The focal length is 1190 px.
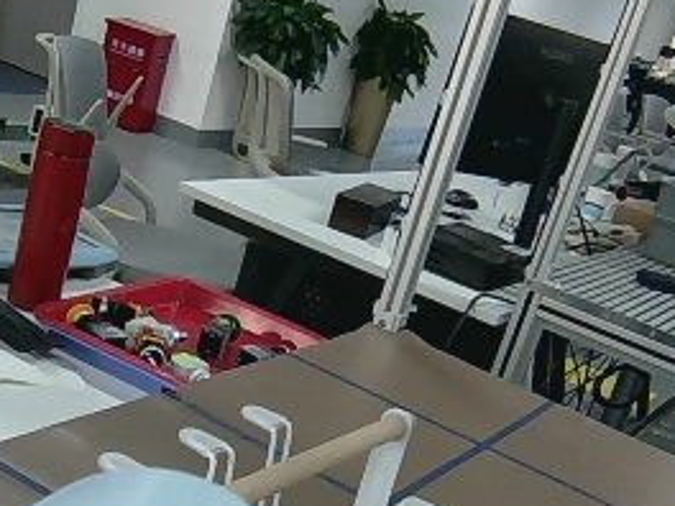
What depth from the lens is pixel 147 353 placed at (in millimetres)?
1275

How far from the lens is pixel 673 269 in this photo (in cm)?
241.8

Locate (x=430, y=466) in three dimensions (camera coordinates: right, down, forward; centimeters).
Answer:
(8.7, 19.8, 109.2)

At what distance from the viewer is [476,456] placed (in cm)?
115.4

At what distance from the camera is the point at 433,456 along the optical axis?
112.2cm

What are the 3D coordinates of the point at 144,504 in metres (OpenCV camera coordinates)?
(-0.029, 0.038, 0.176)

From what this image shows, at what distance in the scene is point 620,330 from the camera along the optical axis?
191.1 centimetres

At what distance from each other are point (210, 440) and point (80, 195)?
793 mm

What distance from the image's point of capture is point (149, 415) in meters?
1.017

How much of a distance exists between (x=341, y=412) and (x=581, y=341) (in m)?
0.899

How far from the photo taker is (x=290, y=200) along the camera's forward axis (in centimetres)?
236.2

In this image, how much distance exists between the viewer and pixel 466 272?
2146mm

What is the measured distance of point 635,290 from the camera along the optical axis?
7.067 feet

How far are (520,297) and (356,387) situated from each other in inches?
32.20

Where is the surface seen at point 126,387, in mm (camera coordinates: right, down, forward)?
(-219, 139, 1214)
